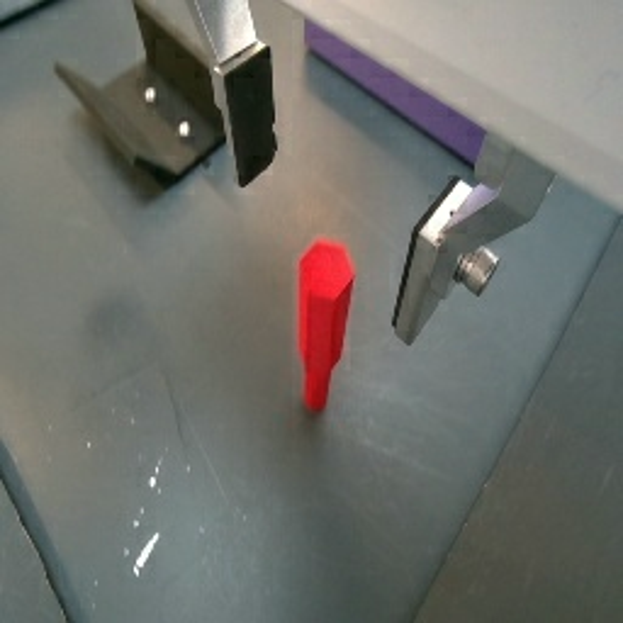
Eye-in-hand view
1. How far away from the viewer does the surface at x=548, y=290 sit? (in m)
0.271 m
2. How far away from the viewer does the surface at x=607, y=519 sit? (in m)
0.163 m
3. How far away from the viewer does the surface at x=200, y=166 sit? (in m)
0.315 m
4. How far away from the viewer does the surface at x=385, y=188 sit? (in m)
0.308 m
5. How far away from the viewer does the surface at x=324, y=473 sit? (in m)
0.219 m
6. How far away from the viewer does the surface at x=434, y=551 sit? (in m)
0.203 m
